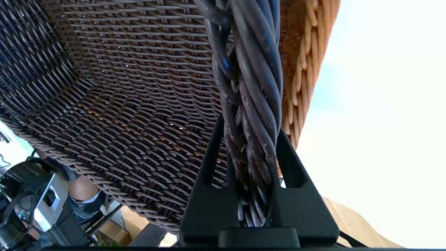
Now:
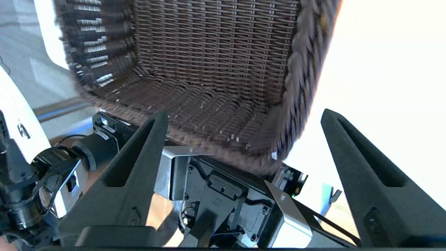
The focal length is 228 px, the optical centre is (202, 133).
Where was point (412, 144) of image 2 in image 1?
[417, 144]
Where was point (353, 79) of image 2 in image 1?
[356, 76]
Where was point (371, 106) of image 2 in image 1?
[374, 105]
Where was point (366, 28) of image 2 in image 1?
[373, 16]
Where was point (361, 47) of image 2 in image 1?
[366, 39]
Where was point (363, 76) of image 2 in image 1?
[367, 72]
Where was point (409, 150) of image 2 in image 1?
[413, 150]
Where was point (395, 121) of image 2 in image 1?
[400, 121]
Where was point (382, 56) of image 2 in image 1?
[391, 49]
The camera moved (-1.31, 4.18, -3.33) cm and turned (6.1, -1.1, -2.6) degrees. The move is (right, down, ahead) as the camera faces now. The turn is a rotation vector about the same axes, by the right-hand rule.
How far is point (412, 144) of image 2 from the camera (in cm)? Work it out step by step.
In image 1: (417, 144)
Lens distortion: too large to triangulate
Estimated depth ≈ 30.9 cm
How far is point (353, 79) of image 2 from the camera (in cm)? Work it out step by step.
In image 1: (356, 76)
Lens distortion: too large to triangulate
Estimated depth ≈ 30.4 cm
